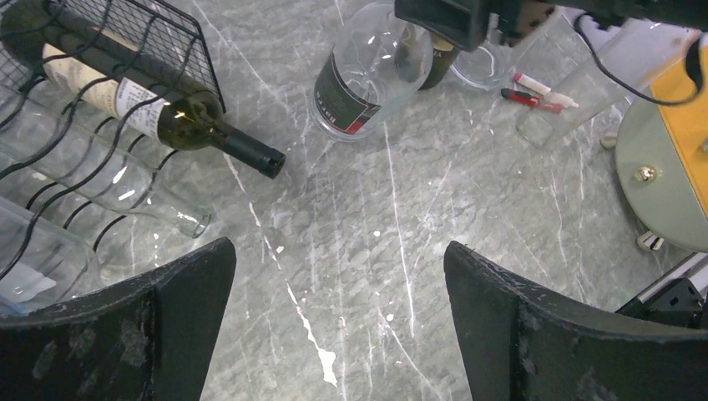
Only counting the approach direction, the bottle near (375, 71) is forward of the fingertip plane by 22.0 centimetres.
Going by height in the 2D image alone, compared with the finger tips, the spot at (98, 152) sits higher.
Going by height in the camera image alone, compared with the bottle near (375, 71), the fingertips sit lower.
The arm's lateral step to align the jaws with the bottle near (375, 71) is 2.4 centimetres to the right.
